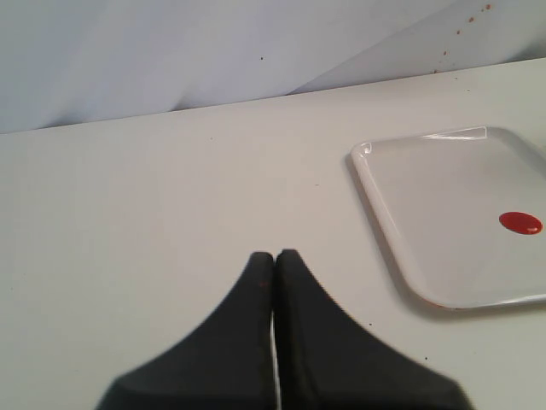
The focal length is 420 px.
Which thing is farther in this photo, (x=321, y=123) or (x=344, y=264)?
(x=321, y=123)

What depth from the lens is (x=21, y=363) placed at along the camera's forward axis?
32.3 centimetres

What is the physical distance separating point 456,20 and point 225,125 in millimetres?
390

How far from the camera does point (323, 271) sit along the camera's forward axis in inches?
14.27

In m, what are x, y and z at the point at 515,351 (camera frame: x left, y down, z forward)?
(-0.163, 0.110, 0.283)

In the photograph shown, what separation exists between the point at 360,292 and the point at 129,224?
0.837 ft

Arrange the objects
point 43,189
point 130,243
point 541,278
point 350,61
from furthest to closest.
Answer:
point 350,61
point 43,189
point 130,243
point 541,278

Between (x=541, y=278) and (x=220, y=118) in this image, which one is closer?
(x=541, y=278)

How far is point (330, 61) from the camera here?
668mm

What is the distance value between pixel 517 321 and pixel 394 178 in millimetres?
195

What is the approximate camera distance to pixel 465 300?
0.321 meters

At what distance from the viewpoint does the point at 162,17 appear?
60.9cm

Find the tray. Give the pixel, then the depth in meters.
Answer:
(388, 209), 0.418 meters

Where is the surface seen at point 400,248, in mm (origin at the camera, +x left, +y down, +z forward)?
(-114, 56, 373)

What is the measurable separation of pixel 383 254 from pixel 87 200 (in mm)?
346

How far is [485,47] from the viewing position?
68.1 centimetres

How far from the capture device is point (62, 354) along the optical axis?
326 millimetres

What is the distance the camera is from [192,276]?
37.7 cm
